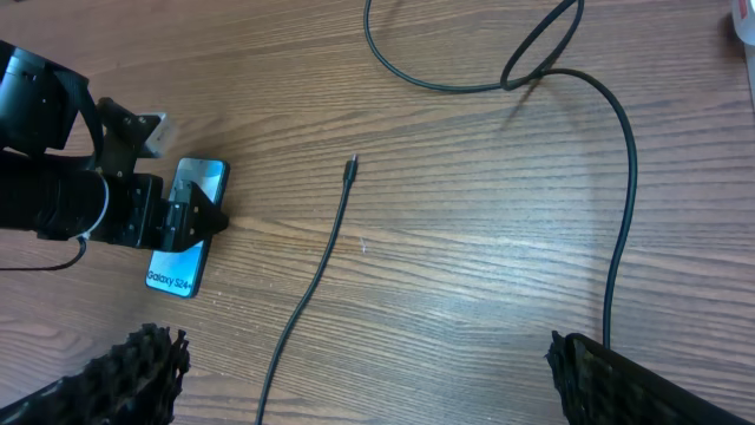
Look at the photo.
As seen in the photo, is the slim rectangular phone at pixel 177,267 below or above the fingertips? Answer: above
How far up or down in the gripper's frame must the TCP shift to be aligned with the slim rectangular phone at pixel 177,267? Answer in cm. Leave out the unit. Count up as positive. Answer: -16.3
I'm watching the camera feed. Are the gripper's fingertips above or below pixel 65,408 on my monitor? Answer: above
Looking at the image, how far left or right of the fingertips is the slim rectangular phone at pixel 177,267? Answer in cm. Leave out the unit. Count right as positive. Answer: -22.1
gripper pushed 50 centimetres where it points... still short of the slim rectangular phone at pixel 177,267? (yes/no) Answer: no
